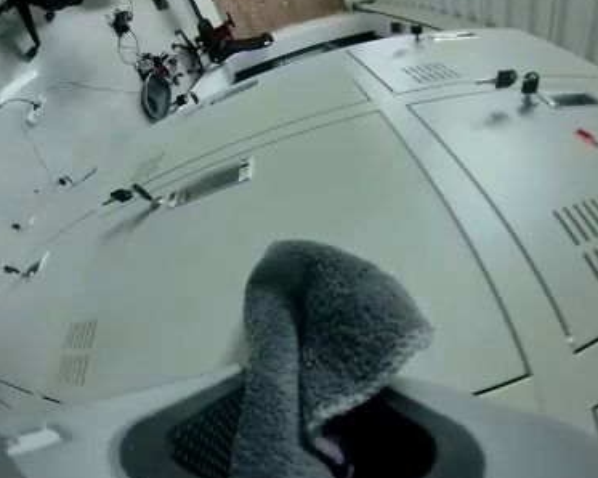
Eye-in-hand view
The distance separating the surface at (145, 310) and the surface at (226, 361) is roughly 0.096 m.
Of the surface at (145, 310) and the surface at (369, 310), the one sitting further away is the surface at (145, 310).
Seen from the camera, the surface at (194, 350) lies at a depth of 0.141 m.
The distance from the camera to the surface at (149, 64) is 1.807 m.
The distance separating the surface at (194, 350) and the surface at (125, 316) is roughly 0.091 m.
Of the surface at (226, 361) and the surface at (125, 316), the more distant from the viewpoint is the surface at (125, 316).
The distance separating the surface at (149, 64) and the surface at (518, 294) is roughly 2.858 m.
